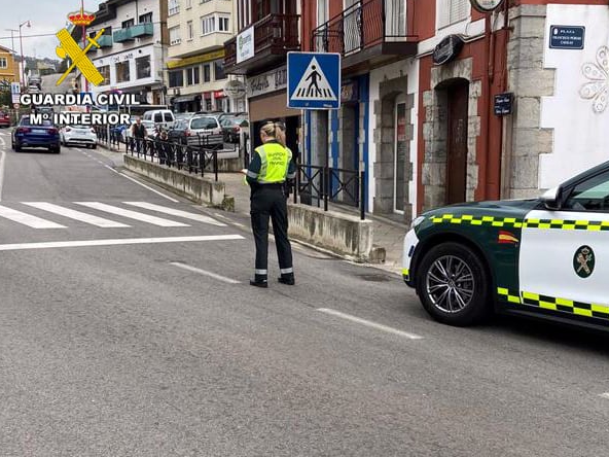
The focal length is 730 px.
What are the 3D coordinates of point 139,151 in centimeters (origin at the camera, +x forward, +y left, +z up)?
(2670, 603, 280)

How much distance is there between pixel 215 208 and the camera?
17263mm

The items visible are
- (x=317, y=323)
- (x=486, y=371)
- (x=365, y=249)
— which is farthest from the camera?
(x=365, y=249)

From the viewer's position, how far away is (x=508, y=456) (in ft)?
12.3

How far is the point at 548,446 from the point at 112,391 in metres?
2.66

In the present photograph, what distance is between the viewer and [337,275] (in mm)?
9534

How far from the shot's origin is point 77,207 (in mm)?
16053

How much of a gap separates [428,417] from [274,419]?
919 millimetres

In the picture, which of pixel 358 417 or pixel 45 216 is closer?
pixel 358 417

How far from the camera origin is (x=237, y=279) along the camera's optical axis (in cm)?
874

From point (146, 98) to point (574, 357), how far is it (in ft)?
228

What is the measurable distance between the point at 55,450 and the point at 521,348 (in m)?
3.79

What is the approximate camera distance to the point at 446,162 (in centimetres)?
1384

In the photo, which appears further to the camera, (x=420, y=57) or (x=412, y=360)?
(x=420, y=57)

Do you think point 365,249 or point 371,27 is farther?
point 371,27

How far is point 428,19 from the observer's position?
554 inches

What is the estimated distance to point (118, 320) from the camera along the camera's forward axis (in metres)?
6.46

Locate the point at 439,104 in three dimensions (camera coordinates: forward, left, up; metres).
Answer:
(13.75, -2.58, 2.36)

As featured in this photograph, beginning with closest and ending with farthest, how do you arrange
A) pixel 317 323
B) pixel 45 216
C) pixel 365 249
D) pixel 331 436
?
pixel 331 436 < pixel 317 323 < pixel 365 249 < pixel 45 216

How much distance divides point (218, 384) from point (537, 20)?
8246 millimetres

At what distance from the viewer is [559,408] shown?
4517 mm

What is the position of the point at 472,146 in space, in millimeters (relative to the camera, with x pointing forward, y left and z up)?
(12099, -2824, 1373)

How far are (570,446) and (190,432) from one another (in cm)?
208
